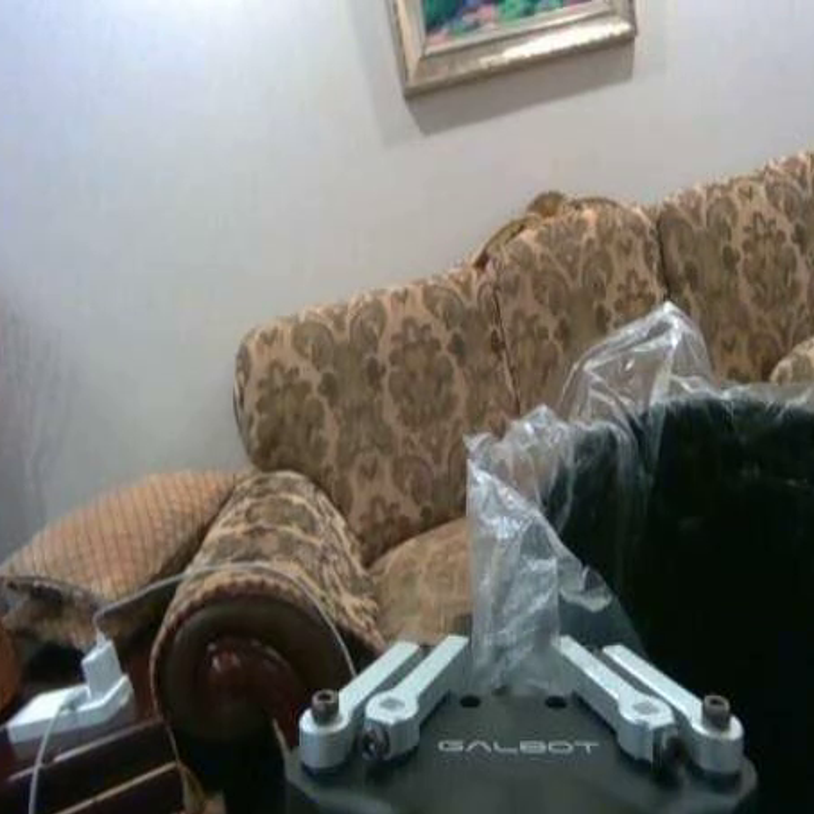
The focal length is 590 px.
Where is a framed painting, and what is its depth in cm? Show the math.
Position in the image: (449, 40)
Edge pixels: (397, 47), (597, 47)
Apparent size = 597 − 397 = 200 px
True size ≈ 66.0 cm
Distance from the camera = focal length × true size ÷ apparent size = 590 × 66.0 ÷ 200 = 194.7 cm
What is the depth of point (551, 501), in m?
0.265
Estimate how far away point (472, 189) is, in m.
1.898
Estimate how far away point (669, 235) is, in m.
1.771
